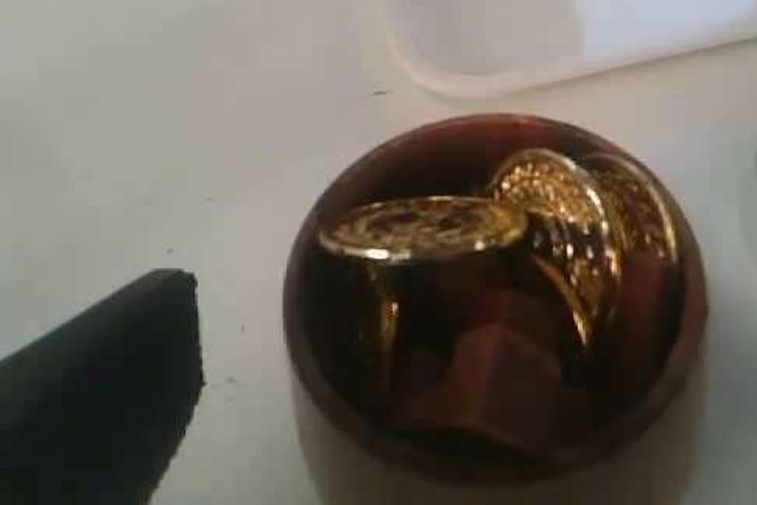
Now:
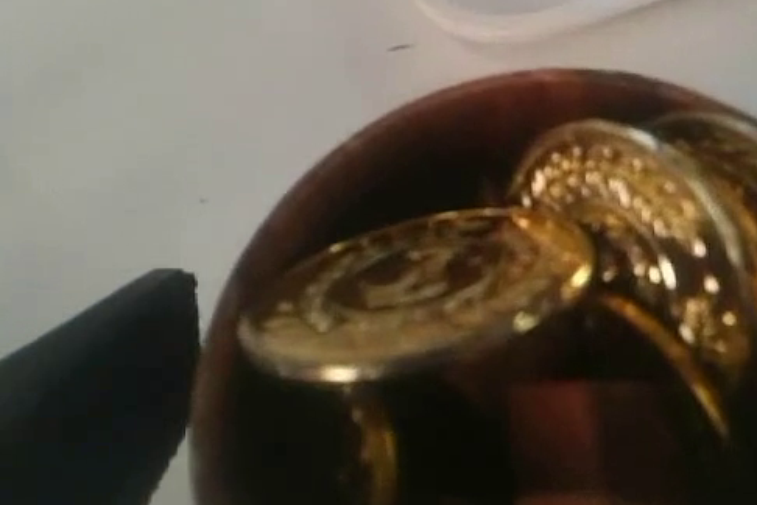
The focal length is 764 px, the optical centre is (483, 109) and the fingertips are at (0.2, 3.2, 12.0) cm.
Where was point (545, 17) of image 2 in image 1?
[500, 79]
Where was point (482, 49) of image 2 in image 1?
[447, 99]
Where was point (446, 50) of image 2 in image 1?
[418, 98]
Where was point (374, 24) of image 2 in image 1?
[361, 74]
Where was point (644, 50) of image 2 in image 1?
[578, 109]
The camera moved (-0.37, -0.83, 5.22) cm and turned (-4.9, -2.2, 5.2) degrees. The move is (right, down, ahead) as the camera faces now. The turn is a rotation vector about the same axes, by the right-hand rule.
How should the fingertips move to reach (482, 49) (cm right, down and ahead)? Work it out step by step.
Same point in image 1: (447, 99)
Lens distortion: small
Corrected for the turn = (447, 99) rotated by (4.9, 2.2, -5.2) degrees = (473, 36)
Shift in y = 36 - 49 = -13 px
Pixels from centre = 36 - 109 = -73 px
Depth = (focal length * move down - pixels from centre * move ahead) / shift = (764 * (-0.83) - (-73) * 5.22) / (-13) = (-634.12 - (-381.06)) / (-13) = -253.06 / (-13) = 19.5 cm
Right of the camera = (x - centre x) * depth / focal length = (482 - 483) * 19.5 / 764 = 0.0 cm
Down from the camera = (y - centre y) * depth / focal length = (49 - 109) * 19.5 / 764 = -1.5 cm
Offset = (right, down, depth) - fingertips = (0.0, -1.5, 19.5) - (0.2, 3.2, 12.0) = (-0.2, -4.7, 7.5) cm
Is that point where the fingertips would close? no
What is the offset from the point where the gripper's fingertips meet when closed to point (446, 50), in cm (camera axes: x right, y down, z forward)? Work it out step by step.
Same point in image 1: (418, 98)
Lens distortion: small
Corrected for the turn = (418, 98) rotated by (4.9, 2.2, -5.2) degrees = (444, 37)
Shift in y = 37 - 50 = -13 px
Pixels from centre = 37 - 109 = -72 px
Depth = (focal length * move down - pixels from centre * move ahead) / shift = (764 * (-0.83) - (-72) * 5.22) / (-13) = (-634.12 - (-375.84)) / (-13) = -258.28 / (-13) = 19.9 cm
Right of the camera = (x - centre x) * depth / focal length = (446 - 483) * 19.9 / 764 = -1.0 cm
Down from the camera = (y - centre y) * depth / focal length = (50 - 109) * 19.9 / 764 = -1.5 cm
Offset = (right, down, depth) - fingertips = (-1.0, -1.5, 19.9) - (0.2, 3.2, 12.0) = (-1.2, -4.7, 7.9) cm
Is that point where the fingertips would close? no
